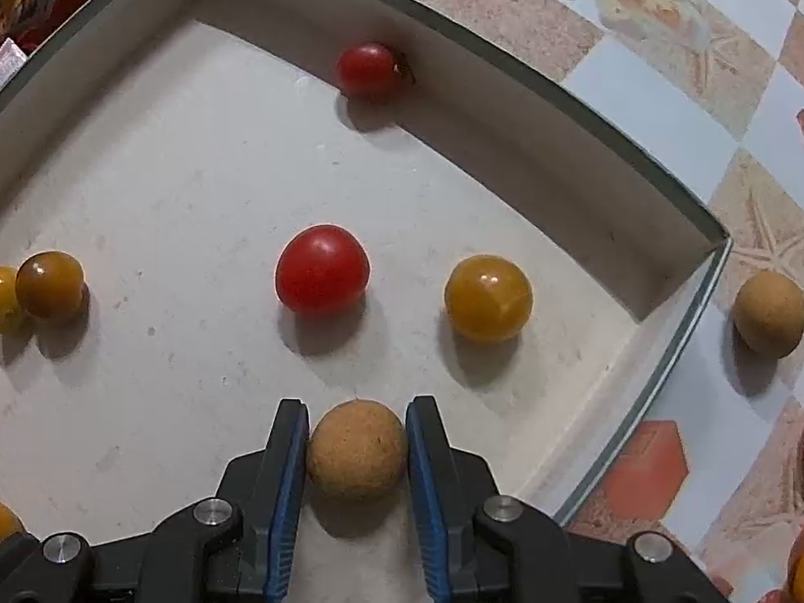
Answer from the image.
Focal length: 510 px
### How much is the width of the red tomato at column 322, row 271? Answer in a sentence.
The red tomato at column 322, row 271 measures 0.9 inches across.

